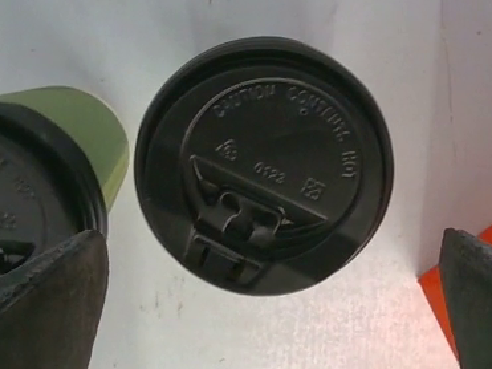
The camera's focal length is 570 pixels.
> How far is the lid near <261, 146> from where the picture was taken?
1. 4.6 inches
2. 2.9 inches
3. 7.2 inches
3
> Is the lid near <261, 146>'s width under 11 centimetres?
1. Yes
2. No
1
